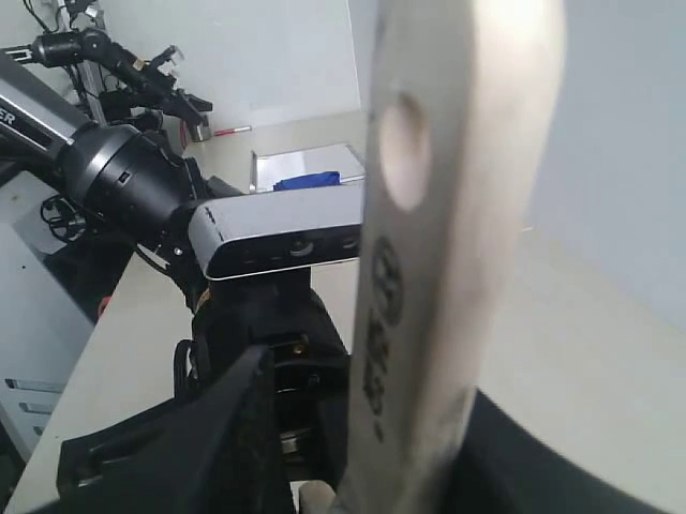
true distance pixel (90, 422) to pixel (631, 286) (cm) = 65
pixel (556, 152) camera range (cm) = 74
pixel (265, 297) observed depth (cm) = 23
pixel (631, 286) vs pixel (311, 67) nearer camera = pixel (631, 286)
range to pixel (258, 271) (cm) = 23
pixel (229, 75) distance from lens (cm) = 156
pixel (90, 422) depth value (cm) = 59
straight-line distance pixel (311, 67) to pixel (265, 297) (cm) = 146
